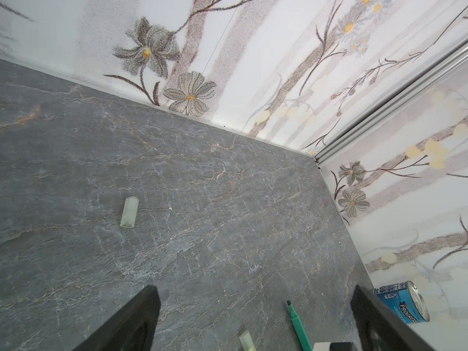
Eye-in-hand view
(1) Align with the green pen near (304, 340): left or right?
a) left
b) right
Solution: b
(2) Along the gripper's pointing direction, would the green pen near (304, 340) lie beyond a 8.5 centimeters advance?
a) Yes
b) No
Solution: a
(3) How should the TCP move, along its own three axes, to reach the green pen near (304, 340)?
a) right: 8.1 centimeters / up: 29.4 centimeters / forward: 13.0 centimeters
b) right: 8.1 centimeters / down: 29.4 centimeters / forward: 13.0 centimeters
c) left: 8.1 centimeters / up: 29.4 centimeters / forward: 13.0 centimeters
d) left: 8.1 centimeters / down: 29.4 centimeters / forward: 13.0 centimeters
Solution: b
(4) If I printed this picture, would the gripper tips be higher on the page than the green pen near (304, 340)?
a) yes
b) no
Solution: a
